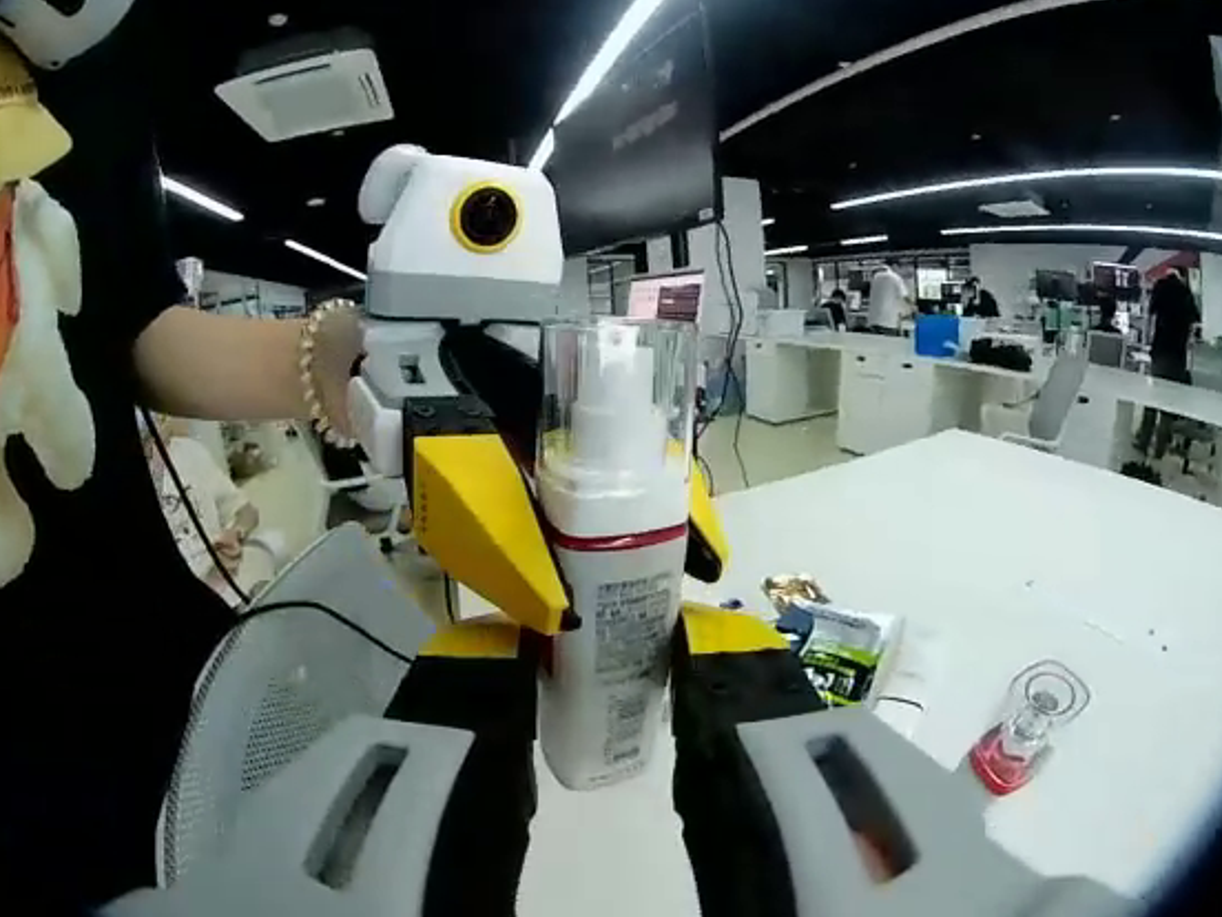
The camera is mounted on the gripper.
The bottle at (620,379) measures 25 mm across.
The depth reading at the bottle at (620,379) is 81 mm.
